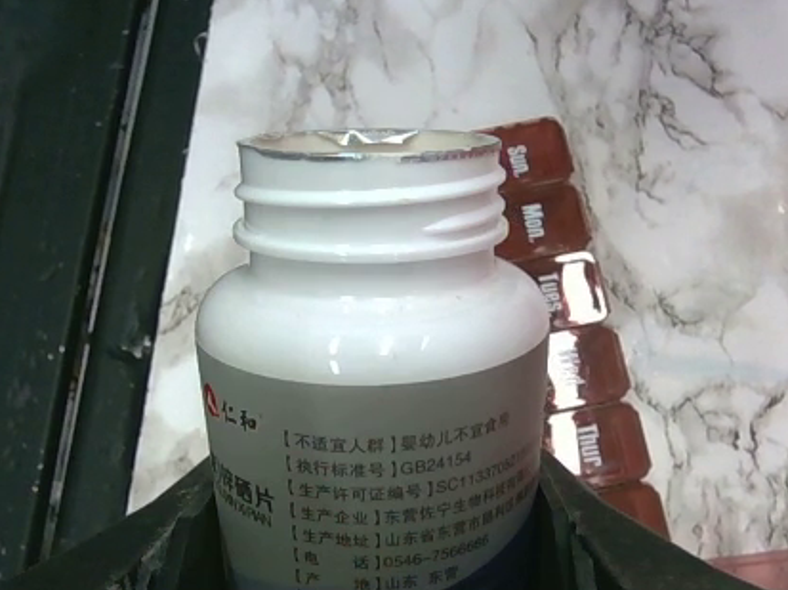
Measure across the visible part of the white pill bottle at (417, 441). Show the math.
Real size ≈ 4.5 cm
Edges: (210, 441), (539, 441)
Size in the image = 539 − 210 = 329 px
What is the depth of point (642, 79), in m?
0.318
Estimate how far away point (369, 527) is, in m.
0.094
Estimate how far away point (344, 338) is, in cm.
8.8
